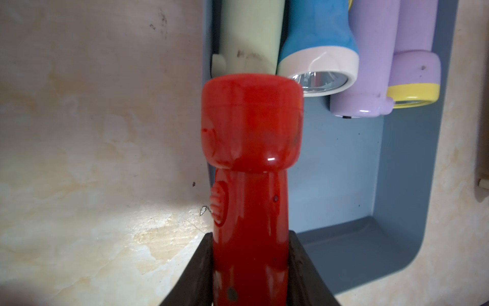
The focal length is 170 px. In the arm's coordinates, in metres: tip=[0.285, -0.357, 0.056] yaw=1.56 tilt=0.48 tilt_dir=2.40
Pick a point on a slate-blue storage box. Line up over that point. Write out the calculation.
Slate-blue storage box: at (338, 164)
Spot straight below the gripper: (228, 209)
Error right in the picture ≈ 0.105 m
Error up in the picture ≈ 0.026 m
Picture right, in the arm's axes = (cos(yaw), sin(yaw)) = (cos(1.56), sin(1.56)) = (0.011, 1.000)
Picture up, in the arm's axes = (-sin(yaw), cos(yaw)) = (-1.000, 0.011)
Move = error right * picture right + error up * picture up = 0.105 * (0.011, 1.000) + 0.026 * (-1.000, 0.011) = (-0.025, 0.105) m
Goal = tip + move = (0.285, -0.357) + (-0.025, 0.105) = (0.260, -0.252) m
Length of the move = sqrt((-0.025)^2 + 0.105^2) = 0.108 m
Lined up to begin with (within 0.02 m)? 0.108 >= 0.02, so no
